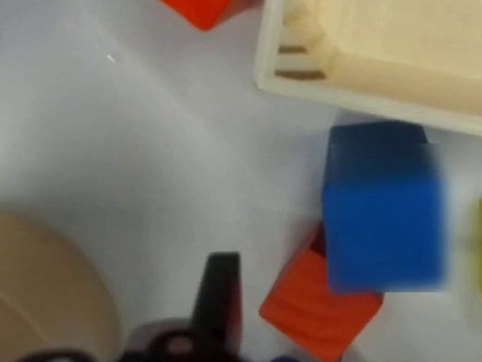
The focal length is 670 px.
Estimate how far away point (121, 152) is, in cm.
22.2
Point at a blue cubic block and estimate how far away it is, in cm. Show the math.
Position in the image: (384, 189)
Edges: (322, 209), (442, 204)
Span in the image = √((442 - 322)² + (209 - 204)²) = 120 px
Actual span ≈ 2.8 cm
Depth = focal length · actual span / span in the image = 670 · 2.8 / 120 = 15.6 cm
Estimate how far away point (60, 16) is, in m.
0.207
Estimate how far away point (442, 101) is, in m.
0.162
